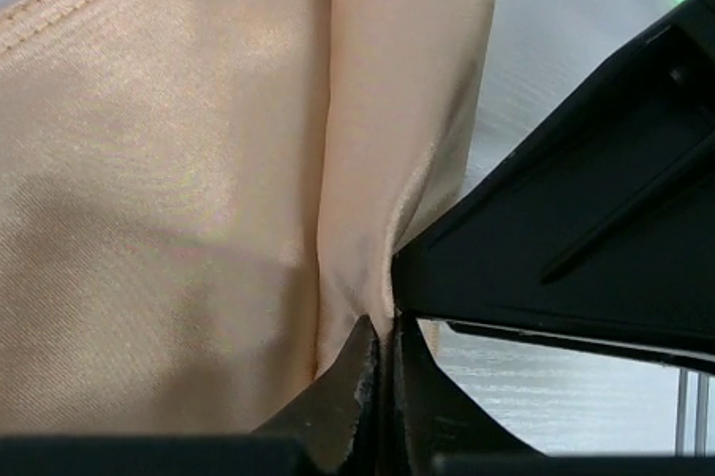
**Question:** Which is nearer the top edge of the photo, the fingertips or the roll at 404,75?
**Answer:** The roll at 404,75.

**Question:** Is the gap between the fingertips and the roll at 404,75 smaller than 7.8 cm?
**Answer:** Yes.

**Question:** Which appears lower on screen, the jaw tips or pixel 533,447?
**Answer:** Pixel 533,447.

